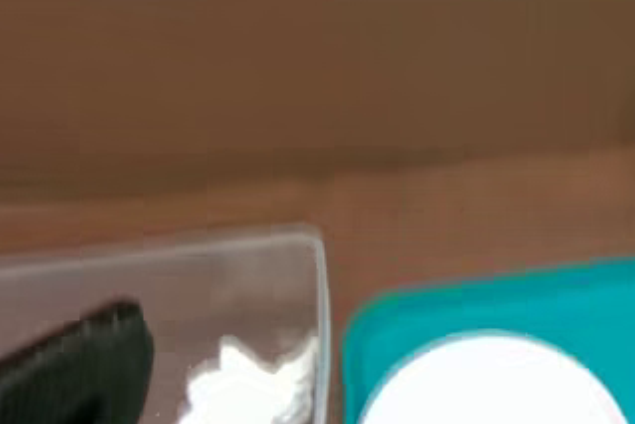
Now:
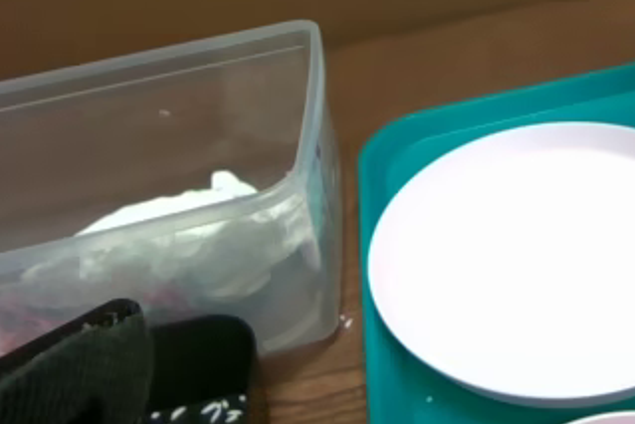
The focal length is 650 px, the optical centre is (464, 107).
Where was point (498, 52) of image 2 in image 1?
[461, 217]
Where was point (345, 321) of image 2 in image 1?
out of view
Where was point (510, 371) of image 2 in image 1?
out of view
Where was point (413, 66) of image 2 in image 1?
[387, 220]
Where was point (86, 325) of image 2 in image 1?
on the gripper
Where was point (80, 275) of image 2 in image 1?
out of view
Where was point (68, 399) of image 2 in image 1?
on the gripper
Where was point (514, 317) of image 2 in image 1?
out of view
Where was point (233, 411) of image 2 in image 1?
out of view
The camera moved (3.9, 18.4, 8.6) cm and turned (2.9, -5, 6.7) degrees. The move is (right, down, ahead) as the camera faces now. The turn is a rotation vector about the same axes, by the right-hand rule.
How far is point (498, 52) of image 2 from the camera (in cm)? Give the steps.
Same point in image 1: (461, 217)
Lens distortion: small
Without the rotation = (461, 217) rotated by (-2.9, 5, -6.7) degrees = (533, 248)
Parallax in y = 248 − 52 = 196 px
Pixels from centre = 248 − 107 = 141 px
Depth = (focal length × move down − pixels from centre × move ahead) / parallax = (650 × 18.4 − 141 × 8.6) / 196 = (11960 − 1212.6) / 196 = 10747.4 / 196 = 54.8 cm
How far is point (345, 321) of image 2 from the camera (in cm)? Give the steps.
Same point in image 1: out of view, so can't triangulate
Depth ≈ 31.9 cm
